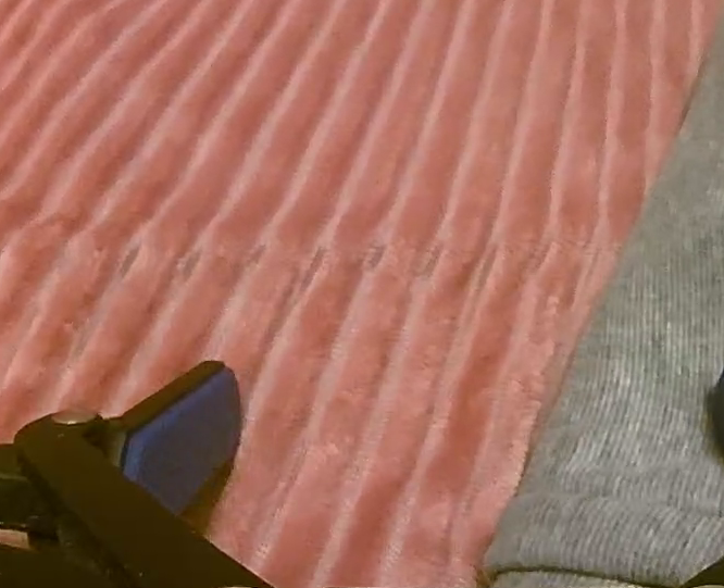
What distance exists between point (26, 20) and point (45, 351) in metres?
0.119

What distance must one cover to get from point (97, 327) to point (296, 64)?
0.104 m

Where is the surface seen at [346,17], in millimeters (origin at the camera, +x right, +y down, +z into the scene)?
(-6, -87, 252)

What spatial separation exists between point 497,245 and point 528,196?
2.0 cm

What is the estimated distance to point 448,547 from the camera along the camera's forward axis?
0.556ft

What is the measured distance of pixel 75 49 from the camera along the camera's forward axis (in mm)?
230

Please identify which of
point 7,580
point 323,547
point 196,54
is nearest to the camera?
point 7,580

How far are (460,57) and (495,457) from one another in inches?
5.07

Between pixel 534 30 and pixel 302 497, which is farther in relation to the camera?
pixel 534 30

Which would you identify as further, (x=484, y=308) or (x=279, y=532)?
(x=484, y=308)

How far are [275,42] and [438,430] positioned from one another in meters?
0.129

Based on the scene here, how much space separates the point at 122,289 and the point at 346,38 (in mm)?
109

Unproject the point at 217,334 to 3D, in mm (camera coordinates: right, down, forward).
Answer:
(-33, 10, 189)

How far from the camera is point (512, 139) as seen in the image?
23.3 cm

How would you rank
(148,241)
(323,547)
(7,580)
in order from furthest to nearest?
(148,241)
(323,547)
(7,580)

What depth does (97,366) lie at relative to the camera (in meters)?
0.176

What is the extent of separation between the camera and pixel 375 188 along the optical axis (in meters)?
0.217

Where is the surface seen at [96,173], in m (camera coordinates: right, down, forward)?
(-0.070, -0.030, 0.207)

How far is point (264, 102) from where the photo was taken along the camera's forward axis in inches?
9.04

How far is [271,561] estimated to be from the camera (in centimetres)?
16.3

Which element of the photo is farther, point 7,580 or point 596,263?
point 596,263

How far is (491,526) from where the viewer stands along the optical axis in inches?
6.81

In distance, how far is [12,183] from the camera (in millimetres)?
201
